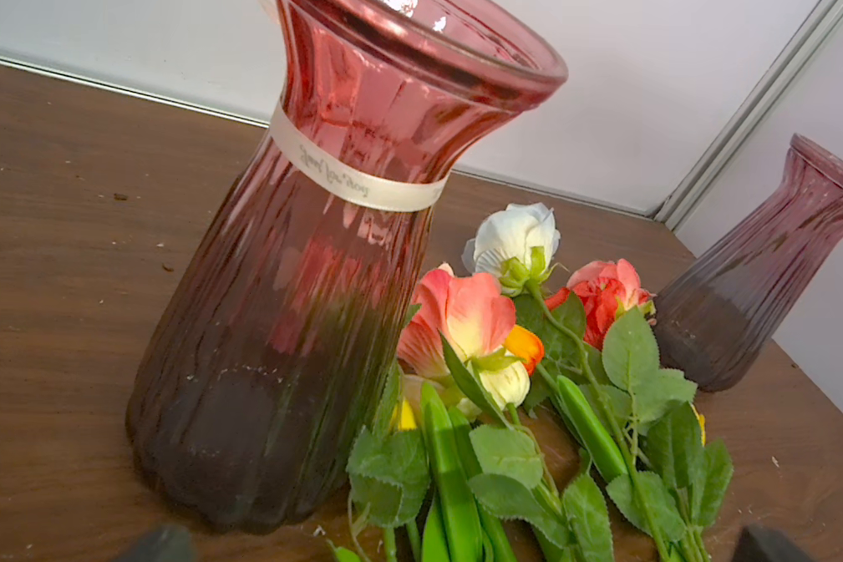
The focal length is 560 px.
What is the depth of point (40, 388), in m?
0.247
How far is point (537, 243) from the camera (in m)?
0.443
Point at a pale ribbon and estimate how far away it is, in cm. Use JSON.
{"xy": [356, 184], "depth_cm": 17.0}
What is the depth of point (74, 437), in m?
0.238
